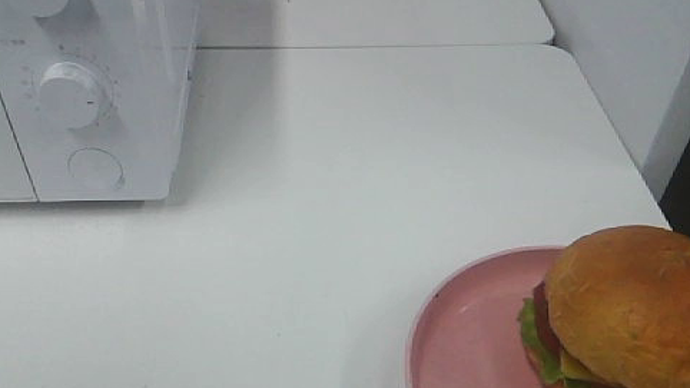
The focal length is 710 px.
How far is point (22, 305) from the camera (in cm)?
46.9
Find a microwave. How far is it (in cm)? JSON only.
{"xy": [22, 80], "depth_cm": 43.6}
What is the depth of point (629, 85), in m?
0.582
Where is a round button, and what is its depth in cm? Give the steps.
Pixel: (95, 168)
Edge pixels: (69, 170), (122, 170)
Apparent span = 122 - 69 = 53 px
True span: about 3.5 cm
Depth = focal length * true span / apparent span = 710 * 3.5 / 53 = 46.9 cm
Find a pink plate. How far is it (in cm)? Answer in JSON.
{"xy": [474, 385], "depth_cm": 41.0}
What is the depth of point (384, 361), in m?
0.426
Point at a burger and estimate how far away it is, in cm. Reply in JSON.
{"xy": [642, 324], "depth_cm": 32.7}
